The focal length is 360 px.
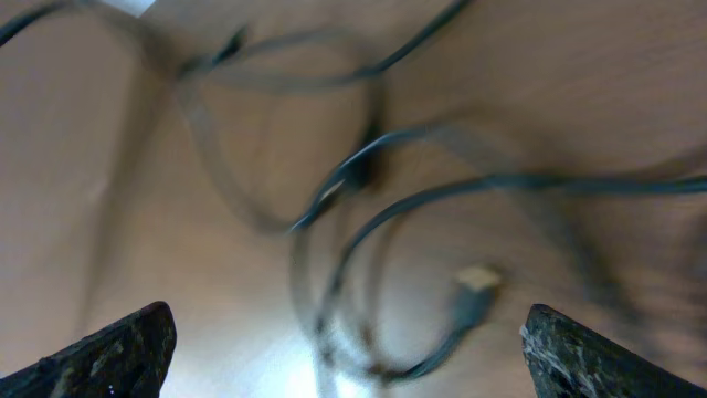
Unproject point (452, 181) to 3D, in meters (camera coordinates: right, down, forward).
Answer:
(0.055, -0.008, 0.193)

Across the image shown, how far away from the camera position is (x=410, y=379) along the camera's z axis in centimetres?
19.0

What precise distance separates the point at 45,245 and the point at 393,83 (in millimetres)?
836

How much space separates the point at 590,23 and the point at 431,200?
0.109 meters

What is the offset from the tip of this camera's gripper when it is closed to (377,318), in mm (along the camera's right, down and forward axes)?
(16, 37, 117)

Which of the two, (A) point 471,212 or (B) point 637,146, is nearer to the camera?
(B) point 637,146

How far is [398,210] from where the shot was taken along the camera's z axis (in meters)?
0.215

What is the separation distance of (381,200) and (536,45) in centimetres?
11.6

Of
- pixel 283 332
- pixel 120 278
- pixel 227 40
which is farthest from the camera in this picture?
pixel 120 278

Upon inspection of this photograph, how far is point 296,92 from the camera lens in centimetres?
31.2

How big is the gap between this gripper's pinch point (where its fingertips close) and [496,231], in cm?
10.6

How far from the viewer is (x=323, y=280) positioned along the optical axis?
0.818 ft

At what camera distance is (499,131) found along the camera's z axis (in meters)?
0.179

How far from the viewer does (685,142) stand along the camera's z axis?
129mm

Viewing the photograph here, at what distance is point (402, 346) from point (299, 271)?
0.332 feet

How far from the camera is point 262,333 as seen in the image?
0.941 ft

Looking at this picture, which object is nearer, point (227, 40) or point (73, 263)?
point (227, 40)

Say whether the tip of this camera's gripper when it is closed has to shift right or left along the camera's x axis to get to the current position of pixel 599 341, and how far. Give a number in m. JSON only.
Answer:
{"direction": "right", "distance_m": 0.050}

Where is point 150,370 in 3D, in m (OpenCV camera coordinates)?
(-0.047, 0.041, 0.084)

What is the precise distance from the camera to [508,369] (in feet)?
0.517

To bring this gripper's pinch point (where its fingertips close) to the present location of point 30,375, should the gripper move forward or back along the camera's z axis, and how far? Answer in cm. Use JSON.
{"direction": "back", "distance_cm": 3.4}

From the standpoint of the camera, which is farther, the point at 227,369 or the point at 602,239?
the point at 227,369

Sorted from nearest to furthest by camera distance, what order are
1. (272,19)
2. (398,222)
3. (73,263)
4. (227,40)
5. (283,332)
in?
1. (398,222)
2. (283,332)
3. (272,19)
4. (227,40)
5. (73,263)

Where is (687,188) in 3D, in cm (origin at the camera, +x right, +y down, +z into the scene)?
(12.0, -0.3, 12.7)

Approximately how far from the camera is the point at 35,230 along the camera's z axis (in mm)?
715

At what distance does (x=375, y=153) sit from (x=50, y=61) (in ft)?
2.684

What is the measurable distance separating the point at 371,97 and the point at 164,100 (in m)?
0.467
